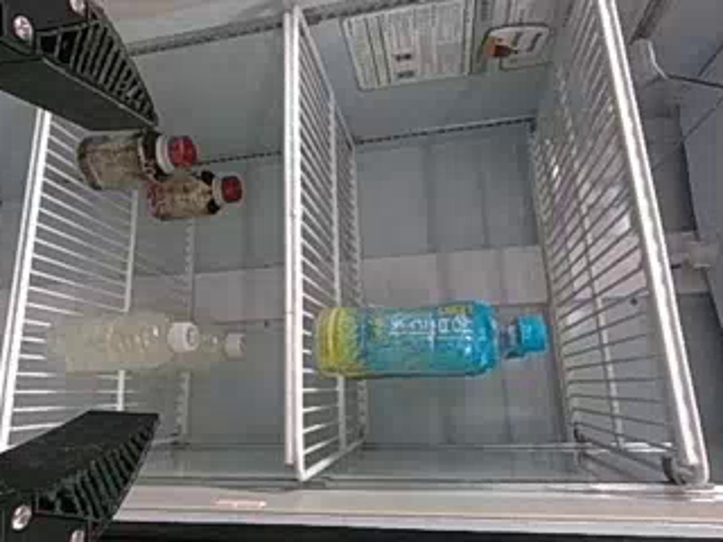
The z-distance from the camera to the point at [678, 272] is 68.3 centimetres.
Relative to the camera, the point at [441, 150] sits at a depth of 79.3 centimetres.
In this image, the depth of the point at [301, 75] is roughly 49.6 centimetres.
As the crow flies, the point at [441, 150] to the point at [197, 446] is 59.8 centimetres.
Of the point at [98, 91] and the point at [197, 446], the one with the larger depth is the point at [197, 446].
